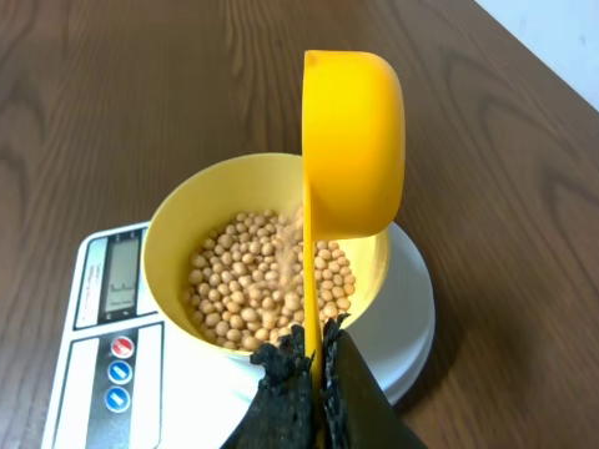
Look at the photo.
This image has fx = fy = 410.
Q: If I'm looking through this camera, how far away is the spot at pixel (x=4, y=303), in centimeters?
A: Its depth is about 26.6 centimeters.
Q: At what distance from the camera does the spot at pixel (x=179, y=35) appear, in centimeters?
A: I'd estimate 48.4 centimeters.
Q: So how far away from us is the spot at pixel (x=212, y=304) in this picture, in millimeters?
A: The depth is 211 millimeters.
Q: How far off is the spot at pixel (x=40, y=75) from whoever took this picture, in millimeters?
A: Close to 431 millimeters.
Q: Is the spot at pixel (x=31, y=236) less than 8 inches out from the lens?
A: no
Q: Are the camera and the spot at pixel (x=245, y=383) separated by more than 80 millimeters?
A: yes
